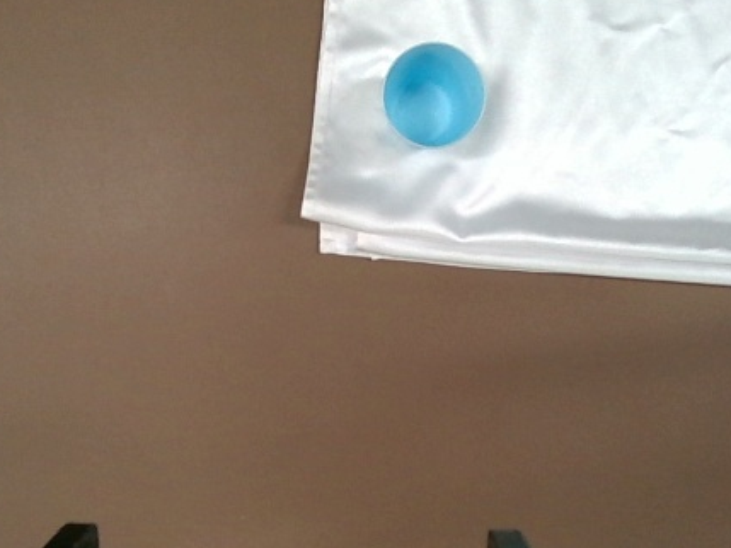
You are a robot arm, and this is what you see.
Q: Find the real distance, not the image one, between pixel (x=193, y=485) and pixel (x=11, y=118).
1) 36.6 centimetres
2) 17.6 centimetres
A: 1)
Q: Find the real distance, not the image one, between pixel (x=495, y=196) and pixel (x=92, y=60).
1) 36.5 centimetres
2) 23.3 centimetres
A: 1)
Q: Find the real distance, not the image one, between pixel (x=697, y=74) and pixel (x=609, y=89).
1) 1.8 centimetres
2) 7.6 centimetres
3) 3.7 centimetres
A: 2)
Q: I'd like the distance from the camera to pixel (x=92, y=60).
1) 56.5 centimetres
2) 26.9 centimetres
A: 1)
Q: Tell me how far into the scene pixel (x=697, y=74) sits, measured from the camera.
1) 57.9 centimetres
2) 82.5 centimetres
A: 1)
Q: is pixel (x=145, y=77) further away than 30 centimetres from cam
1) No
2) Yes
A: 2)
